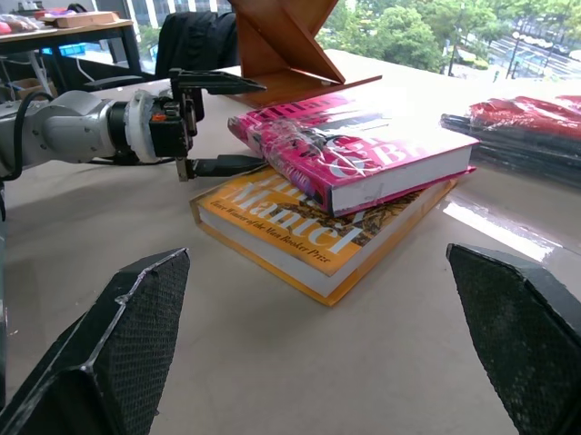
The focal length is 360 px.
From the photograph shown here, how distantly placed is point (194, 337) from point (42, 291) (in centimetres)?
13.6

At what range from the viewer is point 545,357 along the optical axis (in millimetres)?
63

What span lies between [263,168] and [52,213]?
220 millimetres

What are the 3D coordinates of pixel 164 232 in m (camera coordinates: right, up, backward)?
(-0.117, -0.014, -0.334)

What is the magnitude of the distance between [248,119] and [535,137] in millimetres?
308

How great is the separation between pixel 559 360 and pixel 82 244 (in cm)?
34.7

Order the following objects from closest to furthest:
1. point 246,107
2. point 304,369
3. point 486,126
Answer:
point 304,369 < point 486,126 < point 246,107

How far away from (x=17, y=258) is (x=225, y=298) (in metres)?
0.194

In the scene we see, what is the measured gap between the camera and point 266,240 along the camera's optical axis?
0.898ft

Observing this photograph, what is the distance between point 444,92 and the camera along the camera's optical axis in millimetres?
593

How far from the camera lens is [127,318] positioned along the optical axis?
65mm

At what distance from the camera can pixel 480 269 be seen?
0.086 metres

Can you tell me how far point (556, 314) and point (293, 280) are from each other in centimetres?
22.2

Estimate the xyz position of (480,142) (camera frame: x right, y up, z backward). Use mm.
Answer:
(219, 87, -415)

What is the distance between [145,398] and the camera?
2.74 inches

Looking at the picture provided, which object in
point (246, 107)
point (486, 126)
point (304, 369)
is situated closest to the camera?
point (304, 369)

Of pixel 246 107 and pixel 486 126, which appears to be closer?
pixel 486 126

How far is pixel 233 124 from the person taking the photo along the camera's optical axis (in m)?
0.420

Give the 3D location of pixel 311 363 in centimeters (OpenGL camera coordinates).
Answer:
(1.3, -9.0, -22.1)

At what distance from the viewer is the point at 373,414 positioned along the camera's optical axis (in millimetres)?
195

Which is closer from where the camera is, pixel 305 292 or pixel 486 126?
pixel 305 292

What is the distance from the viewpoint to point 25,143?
0.324 metres
